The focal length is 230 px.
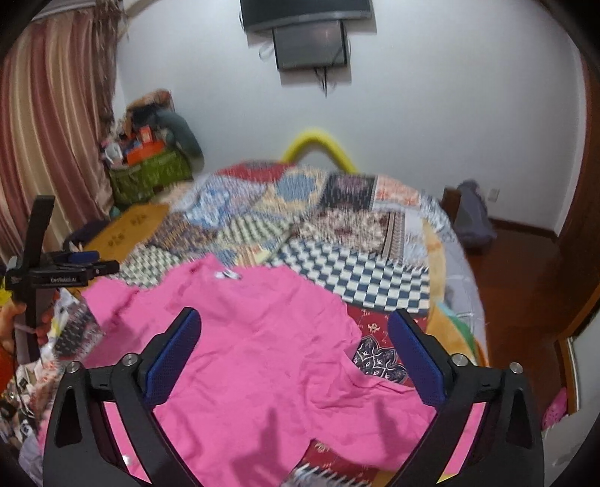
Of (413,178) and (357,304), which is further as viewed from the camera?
(413,178)

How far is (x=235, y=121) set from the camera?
1.387 meters

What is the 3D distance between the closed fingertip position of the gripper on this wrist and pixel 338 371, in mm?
139

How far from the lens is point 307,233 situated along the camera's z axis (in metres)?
0.430

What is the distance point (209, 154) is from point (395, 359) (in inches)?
70.72

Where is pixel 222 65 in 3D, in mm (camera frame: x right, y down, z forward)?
(-468, -1232, 1129)

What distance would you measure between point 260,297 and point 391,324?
0.691ft

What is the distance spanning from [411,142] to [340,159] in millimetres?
472

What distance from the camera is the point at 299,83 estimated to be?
113.0 cm

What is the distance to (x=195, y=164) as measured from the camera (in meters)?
1.690

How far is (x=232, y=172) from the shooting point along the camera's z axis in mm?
766

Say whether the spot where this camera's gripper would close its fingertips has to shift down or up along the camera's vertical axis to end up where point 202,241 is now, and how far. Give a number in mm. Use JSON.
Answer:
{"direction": "up", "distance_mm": 58}

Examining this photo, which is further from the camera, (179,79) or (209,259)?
(179,79)

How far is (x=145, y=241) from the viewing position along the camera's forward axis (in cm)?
60.4

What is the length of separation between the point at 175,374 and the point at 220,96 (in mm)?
1700

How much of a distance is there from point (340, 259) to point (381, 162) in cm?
120.5

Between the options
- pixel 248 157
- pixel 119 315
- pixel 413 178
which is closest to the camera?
pixel 119 315

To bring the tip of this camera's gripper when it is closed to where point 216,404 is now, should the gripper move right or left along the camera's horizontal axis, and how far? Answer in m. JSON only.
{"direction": "left", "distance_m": 0.082}

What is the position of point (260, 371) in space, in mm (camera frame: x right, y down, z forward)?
(-36, 135, 229)

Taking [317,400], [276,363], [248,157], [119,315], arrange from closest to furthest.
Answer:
[317,400] < [276,363] < [119,315] < [248,157]

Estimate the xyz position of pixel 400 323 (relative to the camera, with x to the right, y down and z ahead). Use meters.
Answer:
(0.053, 0.037, 0.102)

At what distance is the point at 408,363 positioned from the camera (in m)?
0.088

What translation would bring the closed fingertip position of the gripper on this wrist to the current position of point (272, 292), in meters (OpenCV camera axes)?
(-0.029, 0.022, 0.178)

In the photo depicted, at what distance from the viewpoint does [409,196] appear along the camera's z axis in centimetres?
58.0

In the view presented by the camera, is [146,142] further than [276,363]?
Yes

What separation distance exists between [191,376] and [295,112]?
4.750 ft

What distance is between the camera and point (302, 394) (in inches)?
8.14
